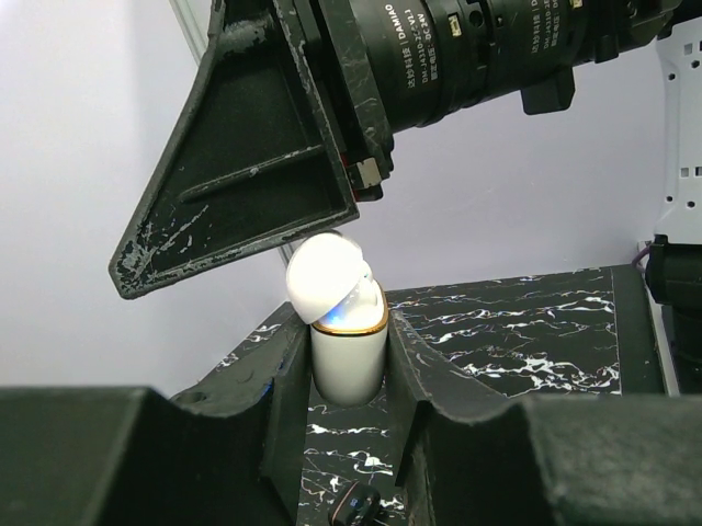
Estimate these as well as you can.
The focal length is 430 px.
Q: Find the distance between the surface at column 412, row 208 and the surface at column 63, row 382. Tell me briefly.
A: The distance is about 67 centimetres.
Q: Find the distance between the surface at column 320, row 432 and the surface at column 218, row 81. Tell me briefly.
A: The distance is about 52 centimetres.
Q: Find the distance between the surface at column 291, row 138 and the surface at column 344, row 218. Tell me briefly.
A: The distance is about 3 centimetres.
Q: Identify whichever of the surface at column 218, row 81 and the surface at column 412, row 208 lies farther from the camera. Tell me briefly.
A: The surface at column 412, row 208 is further.
